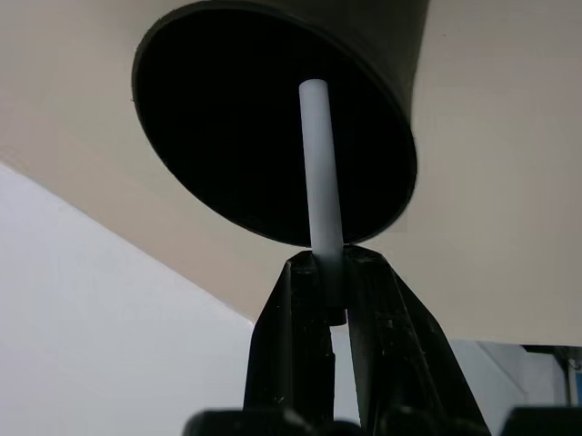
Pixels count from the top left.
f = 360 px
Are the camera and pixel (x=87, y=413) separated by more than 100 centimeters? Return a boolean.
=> false
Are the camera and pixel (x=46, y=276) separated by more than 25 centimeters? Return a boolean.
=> true
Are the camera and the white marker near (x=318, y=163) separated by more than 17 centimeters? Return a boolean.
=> false
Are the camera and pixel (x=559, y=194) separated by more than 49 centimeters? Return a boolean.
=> false
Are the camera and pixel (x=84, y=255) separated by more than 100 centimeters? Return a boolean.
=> false
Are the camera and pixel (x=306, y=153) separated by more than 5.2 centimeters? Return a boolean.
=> true
